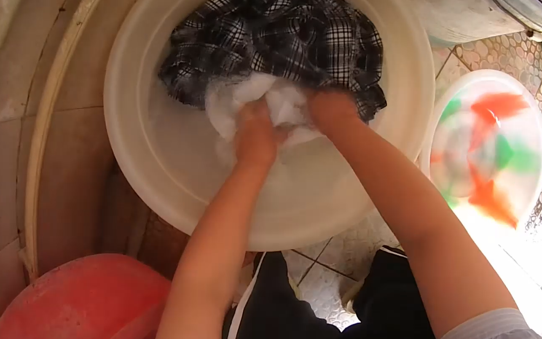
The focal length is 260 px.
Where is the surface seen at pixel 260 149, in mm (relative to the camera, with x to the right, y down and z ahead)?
(-16, -32, 408)

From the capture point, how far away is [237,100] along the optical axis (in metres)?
0.417

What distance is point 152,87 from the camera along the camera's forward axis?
401mm

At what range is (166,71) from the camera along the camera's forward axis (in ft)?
1.328

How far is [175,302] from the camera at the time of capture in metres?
0.219

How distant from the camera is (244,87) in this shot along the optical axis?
0.406m

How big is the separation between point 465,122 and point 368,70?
325 mm

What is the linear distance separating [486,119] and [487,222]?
272mm

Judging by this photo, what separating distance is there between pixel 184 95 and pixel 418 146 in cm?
37.5

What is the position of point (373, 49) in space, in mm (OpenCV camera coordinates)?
(152, -197, 358)

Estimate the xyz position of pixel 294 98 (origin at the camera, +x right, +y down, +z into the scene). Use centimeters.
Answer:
(3.7, -12.2, 43.1)

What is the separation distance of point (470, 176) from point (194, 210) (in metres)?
0.623

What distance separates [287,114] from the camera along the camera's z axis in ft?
1.425

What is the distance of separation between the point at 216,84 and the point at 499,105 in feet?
2.014

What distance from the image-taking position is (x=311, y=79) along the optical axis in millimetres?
386

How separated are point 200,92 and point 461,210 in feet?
2.088

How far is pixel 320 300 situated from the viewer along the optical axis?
24.11 inches

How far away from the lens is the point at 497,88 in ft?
1.264
